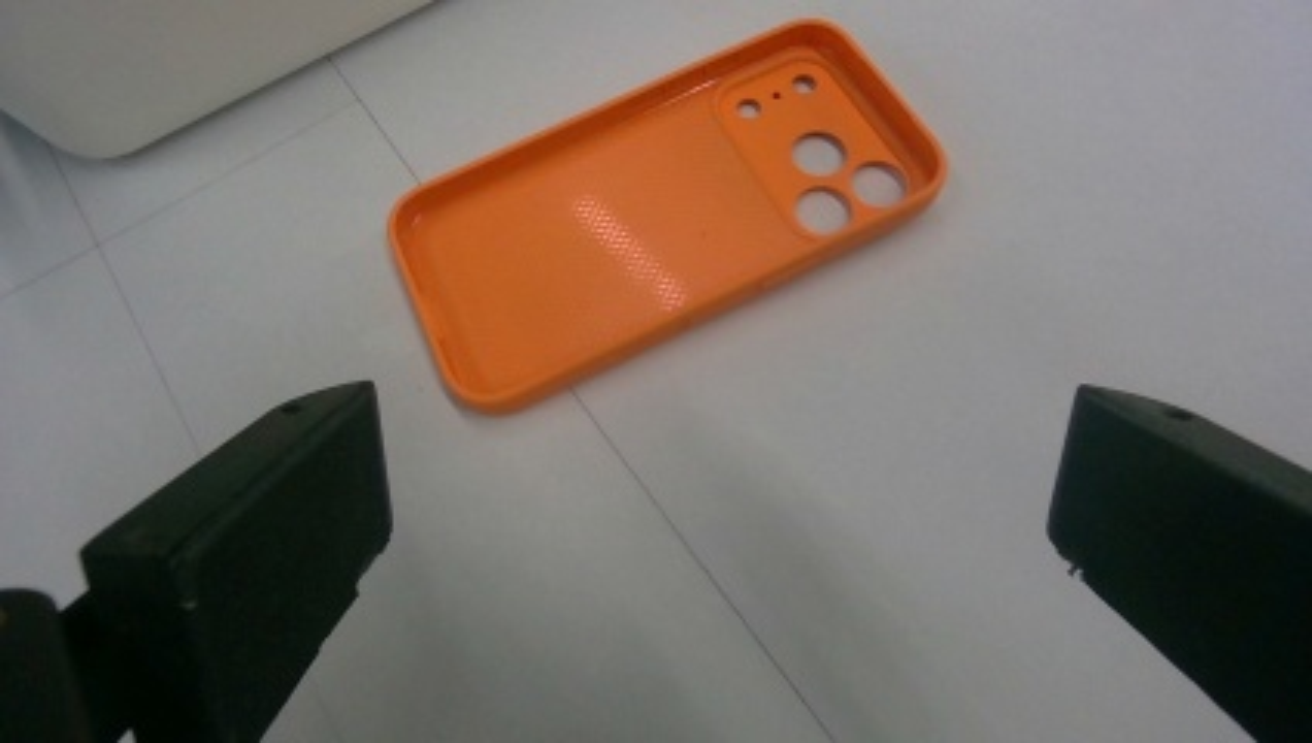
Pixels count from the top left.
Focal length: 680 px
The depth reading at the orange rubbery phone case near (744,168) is 205 mm.
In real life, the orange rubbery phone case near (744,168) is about 156 mm long.
